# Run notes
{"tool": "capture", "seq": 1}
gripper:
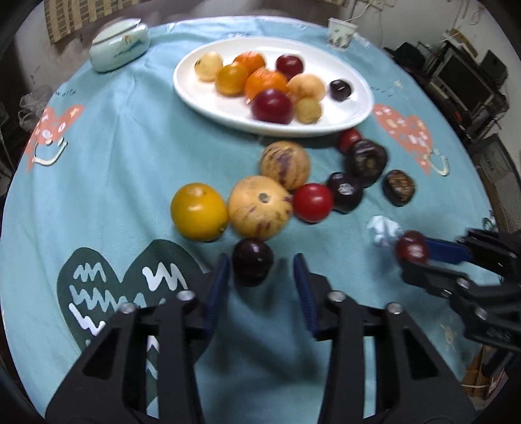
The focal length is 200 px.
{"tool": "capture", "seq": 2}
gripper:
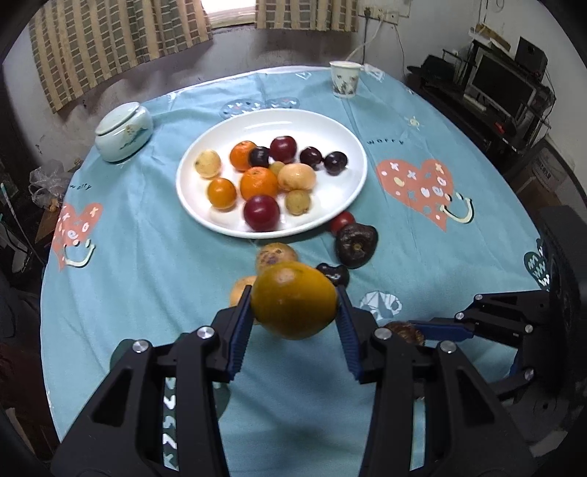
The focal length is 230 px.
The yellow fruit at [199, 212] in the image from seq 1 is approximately 1.5 inches in width.
